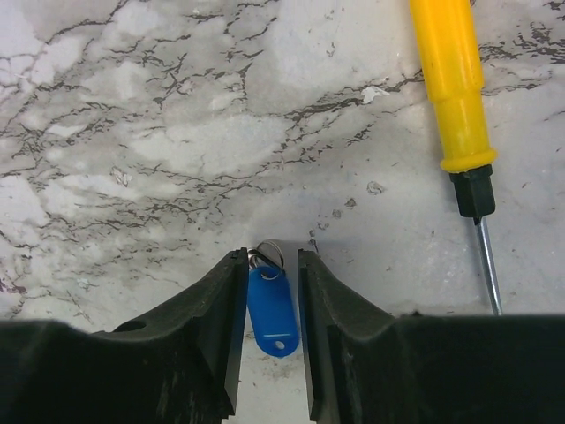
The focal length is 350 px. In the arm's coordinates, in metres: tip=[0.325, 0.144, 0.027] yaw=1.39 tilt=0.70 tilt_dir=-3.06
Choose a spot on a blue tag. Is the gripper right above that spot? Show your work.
Blue tag: at (269, 299)
Spot straight below the gripper: (278, 251)
Offset right in the image ≈ -0.004 m
Offset up in the image ≈ -0.023 m
Image right, in the arm's axes = (cos(yaw), sin(yaw)) = (cos(1.39), sin(1.39)) = (0.180, 0.984)
Image up, in the arm's axes = (-sin(yaw), cos(yaw)) = (-0.984, 0.180)
Move = offset right × image right + offset up × image up = -0.004 × (0.180, 0.984) + (-0.023) × (-0.984, 0.180) = (0.022, -0.008) m
Target = tip + move = (0.325, 0.144) + (0.022, -0.008) = (0.347, 0.136) m
Distance to move = √(0.022² + (-0.008)²) = 0.023 m
Lined up (within 0.02 m)? 0.023 ≥ 0.02, so no
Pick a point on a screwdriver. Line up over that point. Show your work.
Screwdriver: at (446, 39)
Spot straight below the gripper: (278, 251)
Offset right in the image ≈ 0.063 m
Offset up in the image ≈ 0.082 m
Image right, in the arm's axes = (cos(yaw), sin(yaw)) = (cos(1.39), sin(1.39)) = (0.180, 0.984)
Image up, in the arm's axes = (-sin(yaw), cos(yaw)) = (-0.984, 0.180)
Move = offset right × image right + offset up × image up = 0.063 × (0.180, 0.984) + 0.082 × (-0.984, 0.180) = (-0.069, 0.077) m
Target = tip + move = (0.325, 0.144) + (-0.069, 0.077) = (0.256, 0.221) m
Distance to move = √((-0.069)² + 0.077²) = 0.103 m
Lined up already (within 0.02 m)? 0.103 ≥ 0.02, so no
